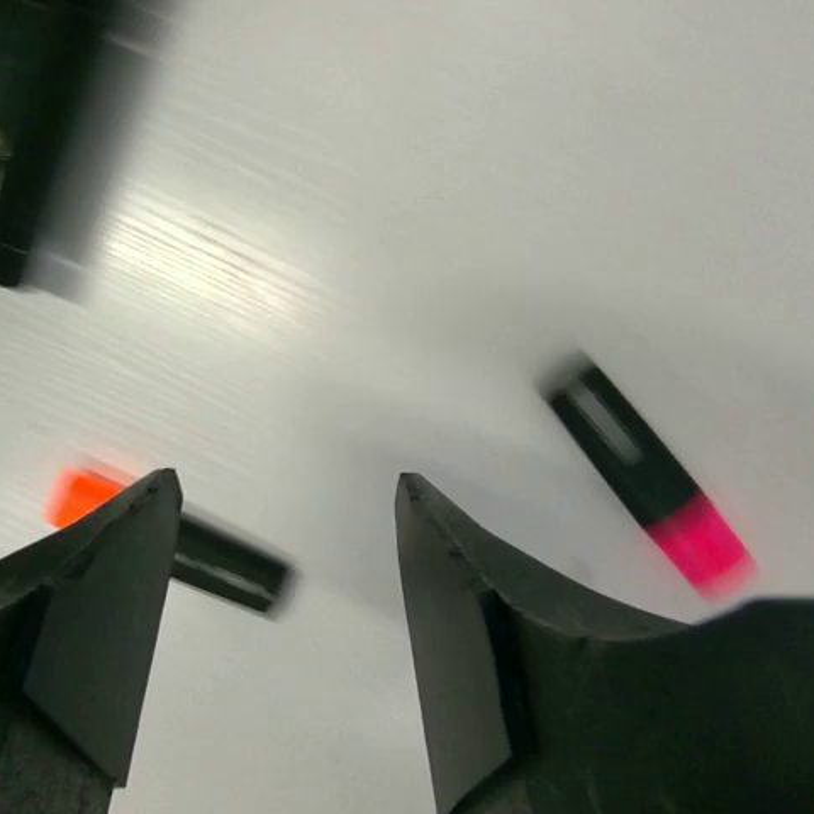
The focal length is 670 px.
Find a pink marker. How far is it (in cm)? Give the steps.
Pixel: (631, 458)
Endpoints: (623, 502), (674, 460)
Apparent span = √((674 - 623)² + (502 - 460)²) = 66 px
Physical span ≈ 2.5 cm
Depth = focal length · physical span / apparent span = 670 · 2.5 / 66 = 25.4 cm
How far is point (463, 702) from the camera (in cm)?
8.4
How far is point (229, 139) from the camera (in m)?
0.271
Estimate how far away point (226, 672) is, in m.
0.296
